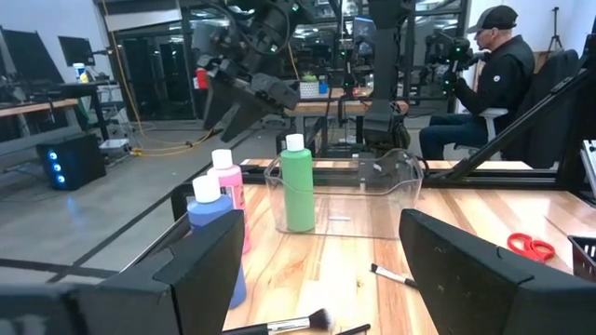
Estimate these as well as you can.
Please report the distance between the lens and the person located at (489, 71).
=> 5.7 feet
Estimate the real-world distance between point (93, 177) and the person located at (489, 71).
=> 12.0 feet
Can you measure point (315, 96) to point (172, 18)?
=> 12.3 feet
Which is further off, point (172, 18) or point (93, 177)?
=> point (172, 18)
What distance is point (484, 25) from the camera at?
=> 5.7 feet
